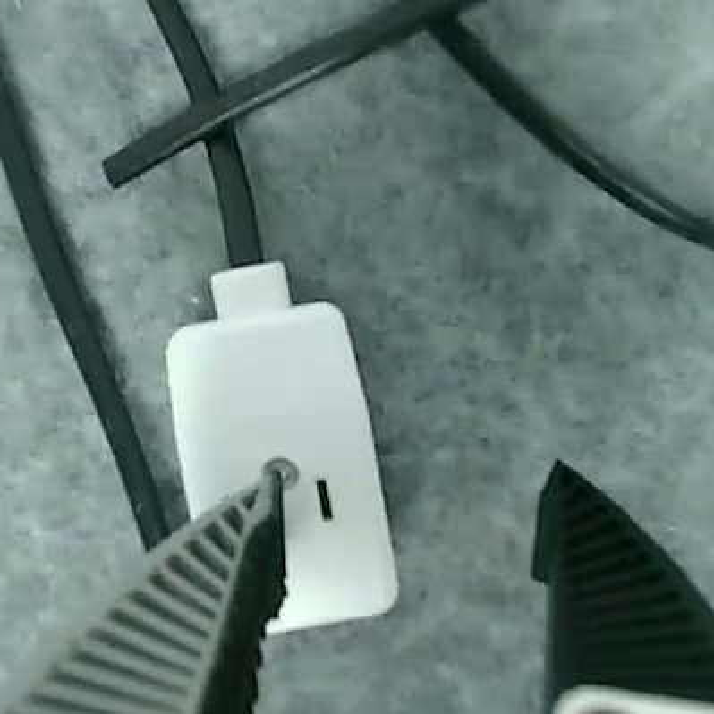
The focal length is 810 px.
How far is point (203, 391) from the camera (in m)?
0.128
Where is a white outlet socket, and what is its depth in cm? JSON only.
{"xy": [269, 412], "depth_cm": 12.8}
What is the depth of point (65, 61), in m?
0.133
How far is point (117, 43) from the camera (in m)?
0.133
